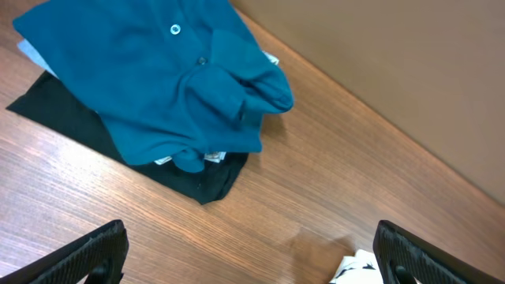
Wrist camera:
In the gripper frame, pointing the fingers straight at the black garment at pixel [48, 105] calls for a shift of 0.26 metres left and 0.03 metres down.
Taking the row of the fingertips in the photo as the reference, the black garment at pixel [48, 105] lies above it.
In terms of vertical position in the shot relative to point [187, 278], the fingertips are further up.
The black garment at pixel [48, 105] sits 0.36 metres from the gripper's fingertips.
